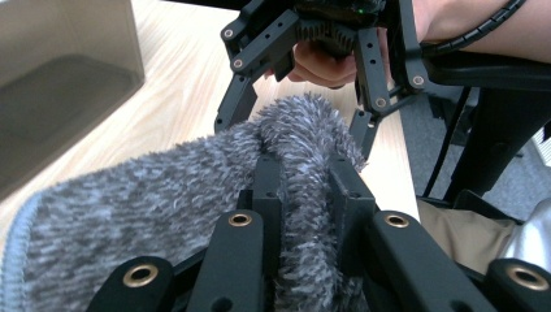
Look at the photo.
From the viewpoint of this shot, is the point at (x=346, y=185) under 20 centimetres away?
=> Yes.
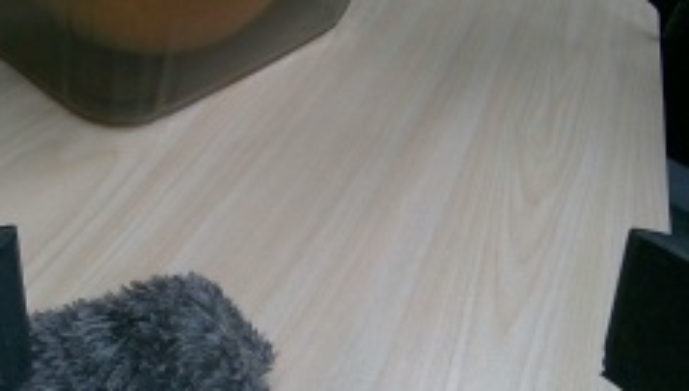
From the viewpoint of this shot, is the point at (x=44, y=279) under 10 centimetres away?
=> No.
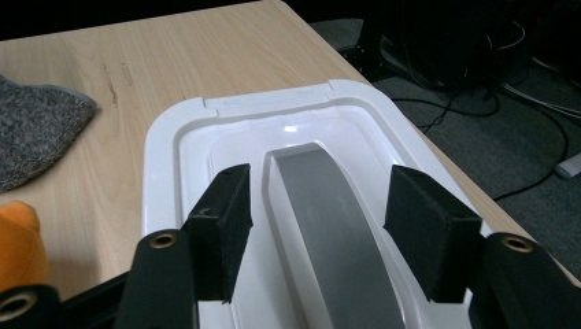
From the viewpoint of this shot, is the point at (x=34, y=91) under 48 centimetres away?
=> Yes.
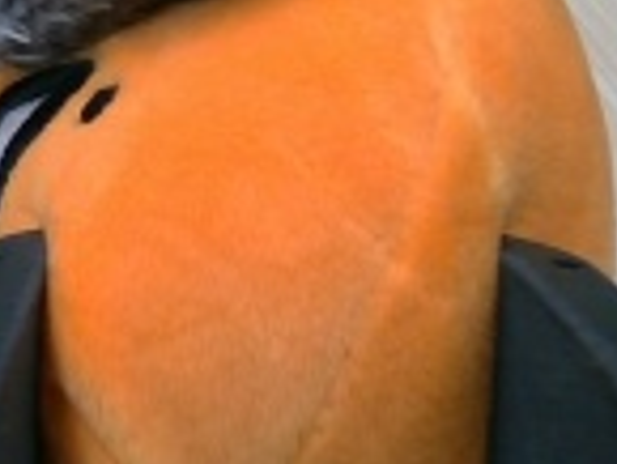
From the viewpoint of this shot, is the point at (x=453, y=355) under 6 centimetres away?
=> No.
